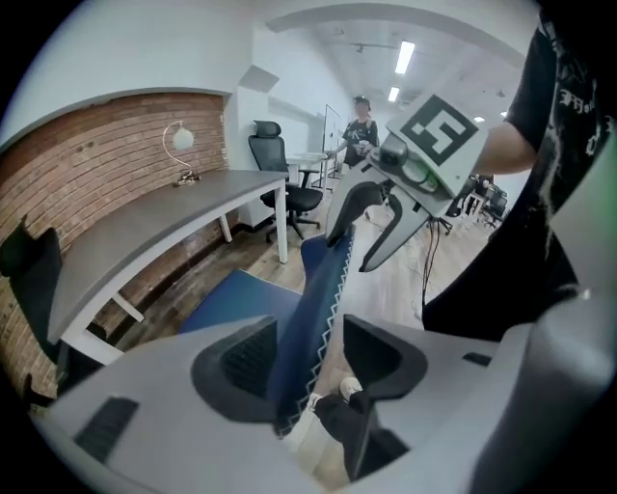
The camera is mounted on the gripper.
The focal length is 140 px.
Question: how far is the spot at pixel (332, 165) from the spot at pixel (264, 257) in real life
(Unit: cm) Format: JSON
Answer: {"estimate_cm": 343}

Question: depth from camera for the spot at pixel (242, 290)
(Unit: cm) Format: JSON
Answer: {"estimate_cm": 55}

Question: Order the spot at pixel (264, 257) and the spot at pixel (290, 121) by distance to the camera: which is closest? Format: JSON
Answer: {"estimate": "spot at pixel (264, 257)"}

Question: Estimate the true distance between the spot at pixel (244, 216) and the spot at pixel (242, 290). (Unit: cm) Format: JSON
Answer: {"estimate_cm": 112}

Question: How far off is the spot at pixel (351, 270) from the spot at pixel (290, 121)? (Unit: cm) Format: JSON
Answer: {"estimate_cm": 218}

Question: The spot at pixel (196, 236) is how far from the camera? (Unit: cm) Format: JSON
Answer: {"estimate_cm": 108}

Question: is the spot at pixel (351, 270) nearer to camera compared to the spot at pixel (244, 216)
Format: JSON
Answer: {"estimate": true}

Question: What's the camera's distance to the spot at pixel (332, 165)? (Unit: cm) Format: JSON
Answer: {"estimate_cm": 363}

